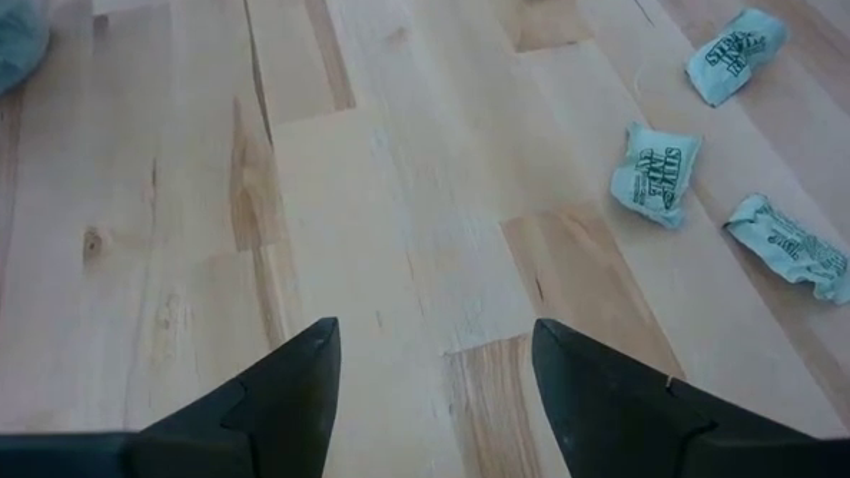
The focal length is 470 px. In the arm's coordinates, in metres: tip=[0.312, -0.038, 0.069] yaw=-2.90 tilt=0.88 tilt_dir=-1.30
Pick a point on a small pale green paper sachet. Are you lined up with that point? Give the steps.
Small pale green paper sachet: at (803, 259)
Where the gripper would land if lowered straight down: (433, 402)
Error right in the image: about 0.144 m
Error up in the image: about 0.049 m
Image right, in the arm's axes = (cos(yaw), sin(yaw)) = (cos(-2.90), sin(-2.90)) = (-0.971, -0.239)
Image up, in the arm's axes = (-sin(yaw), cos(yaw)) = (0.239, -0.971)
Move = error right * image right + error up * image up = 0.144 * (-0.971, -0.239) + 0.049 * (0.239, -0.971) = (-0.128, -0.082) m
Target = tip + move = (0.312, -0.038) + (-0.128, -0.082) = (0.184, -0.120) m
Length of the move = sqrt((-0.128)^2 + (-0.082)^2) = 0.152 m
Lined up (within 0.02 m)? 0.152 >= 0.02, so no
